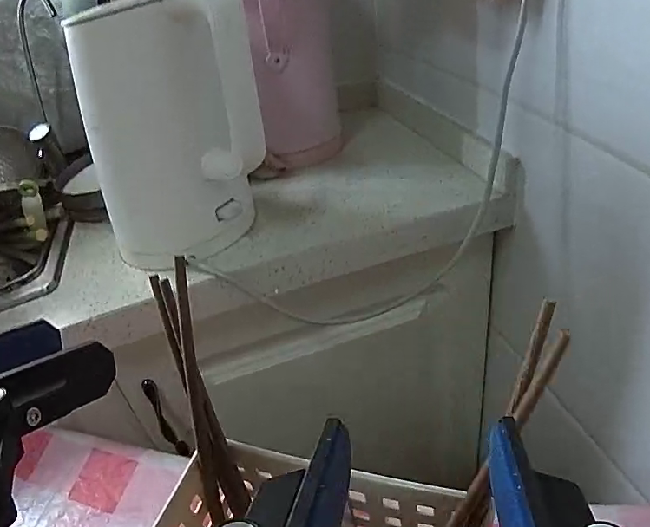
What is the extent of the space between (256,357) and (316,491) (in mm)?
497

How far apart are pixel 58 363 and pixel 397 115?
2.240 ft

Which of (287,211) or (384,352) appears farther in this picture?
(384,352)

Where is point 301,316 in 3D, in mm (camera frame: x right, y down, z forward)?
(-24, 54, 547)

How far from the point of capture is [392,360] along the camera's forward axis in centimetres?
63.2

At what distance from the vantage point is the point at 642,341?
0.389m

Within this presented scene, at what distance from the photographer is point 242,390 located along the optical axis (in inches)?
23.06

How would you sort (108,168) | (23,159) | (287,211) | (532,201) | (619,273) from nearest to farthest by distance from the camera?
(619,273), (108,168), (532,201), (287,211), (23,159)

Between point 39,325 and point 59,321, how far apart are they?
313 mm

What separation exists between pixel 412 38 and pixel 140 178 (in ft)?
1.347

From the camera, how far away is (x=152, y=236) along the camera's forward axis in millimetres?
483

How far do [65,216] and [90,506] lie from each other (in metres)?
0.379

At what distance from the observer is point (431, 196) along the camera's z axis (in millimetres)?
543

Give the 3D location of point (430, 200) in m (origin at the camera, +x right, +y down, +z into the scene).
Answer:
(0.105, -0.065, 0.536)

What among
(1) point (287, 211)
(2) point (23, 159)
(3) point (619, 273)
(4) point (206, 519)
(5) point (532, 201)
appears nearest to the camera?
(4) point (206, 519)

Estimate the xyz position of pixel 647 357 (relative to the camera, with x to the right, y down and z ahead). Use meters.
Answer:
(0.269, 0.077, 0.386)

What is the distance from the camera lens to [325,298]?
540 mm

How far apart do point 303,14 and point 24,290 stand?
417 millimetres

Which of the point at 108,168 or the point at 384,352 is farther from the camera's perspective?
the point at 384,352

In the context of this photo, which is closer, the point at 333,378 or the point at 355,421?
the point at 333,378

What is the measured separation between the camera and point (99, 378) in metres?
0.158

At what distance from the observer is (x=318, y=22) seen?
0.574 meters

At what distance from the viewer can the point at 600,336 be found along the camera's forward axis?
0.445 metres
